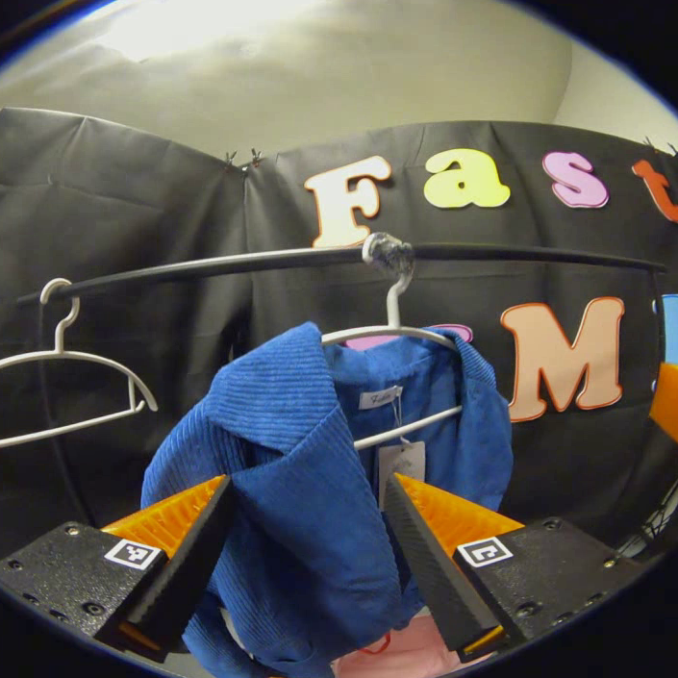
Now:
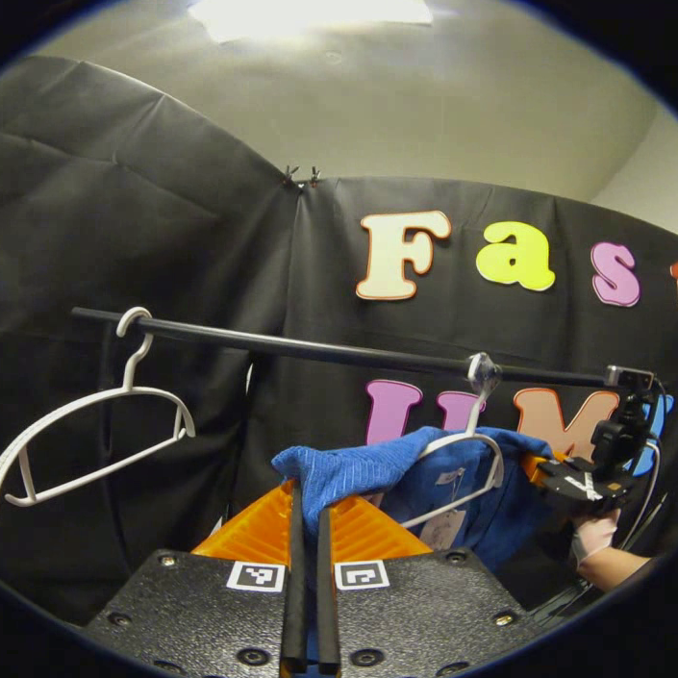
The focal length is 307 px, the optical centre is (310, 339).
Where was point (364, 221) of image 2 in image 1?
[307, 183]
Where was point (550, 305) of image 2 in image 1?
[513, 219]
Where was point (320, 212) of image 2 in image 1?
[267, 187]
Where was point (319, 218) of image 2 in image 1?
[267, 193]
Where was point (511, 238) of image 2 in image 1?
[454, 165]
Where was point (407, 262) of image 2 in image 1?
[355, 209]
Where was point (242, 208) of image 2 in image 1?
[187, 198]
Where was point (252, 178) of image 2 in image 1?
[191, 170]
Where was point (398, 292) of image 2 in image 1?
[353, 239]
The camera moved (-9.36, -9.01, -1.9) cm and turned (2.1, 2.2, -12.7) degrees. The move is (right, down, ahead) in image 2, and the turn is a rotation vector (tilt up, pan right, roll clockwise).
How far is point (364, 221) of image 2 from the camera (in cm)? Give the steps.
Same point in image 1: (307, 183)
Lens distortion: too large to triangulate
Depth ≈ 90.1 cm
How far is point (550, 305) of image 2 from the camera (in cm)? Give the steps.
Same point in image 1: (513, 219)
Lens distortion: too large to triangulate
Depth ≈ 59.2 cm
